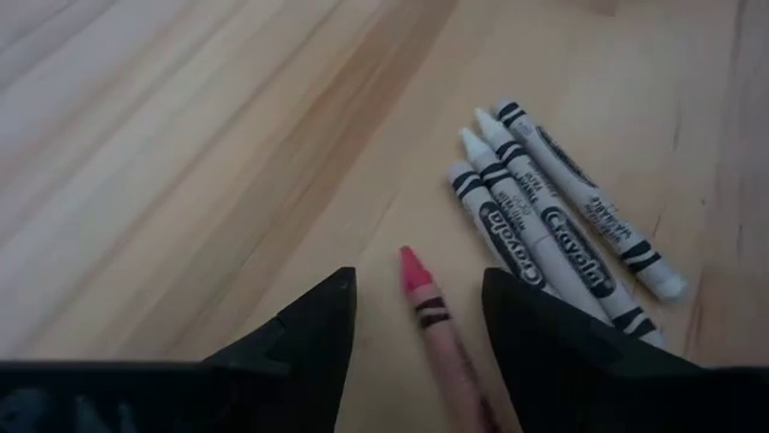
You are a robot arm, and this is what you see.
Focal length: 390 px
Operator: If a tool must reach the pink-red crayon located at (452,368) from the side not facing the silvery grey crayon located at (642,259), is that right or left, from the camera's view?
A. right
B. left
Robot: B. left
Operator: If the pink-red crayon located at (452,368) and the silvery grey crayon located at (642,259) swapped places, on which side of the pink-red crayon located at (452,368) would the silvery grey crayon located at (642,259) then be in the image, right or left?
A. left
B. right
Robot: A. left
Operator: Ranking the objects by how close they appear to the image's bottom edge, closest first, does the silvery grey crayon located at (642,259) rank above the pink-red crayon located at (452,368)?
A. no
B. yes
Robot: A. no
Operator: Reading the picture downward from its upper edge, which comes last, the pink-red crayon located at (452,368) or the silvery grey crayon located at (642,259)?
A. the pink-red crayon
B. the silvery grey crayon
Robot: A. the pink-red crayon
